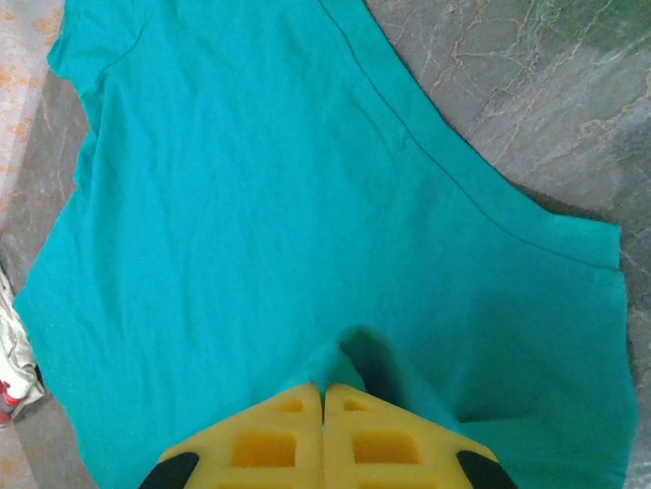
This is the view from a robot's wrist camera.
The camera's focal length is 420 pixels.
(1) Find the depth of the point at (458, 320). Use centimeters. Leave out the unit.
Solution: 18.7
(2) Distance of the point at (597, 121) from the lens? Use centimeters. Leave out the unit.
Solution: 14.6
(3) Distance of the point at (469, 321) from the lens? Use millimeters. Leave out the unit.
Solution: 184
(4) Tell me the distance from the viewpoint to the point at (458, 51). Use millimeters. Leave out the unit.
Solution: 169
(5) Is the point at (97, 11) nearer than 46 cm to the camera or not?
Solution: yep
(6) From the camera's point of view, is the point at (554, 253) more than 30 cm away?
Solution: nope
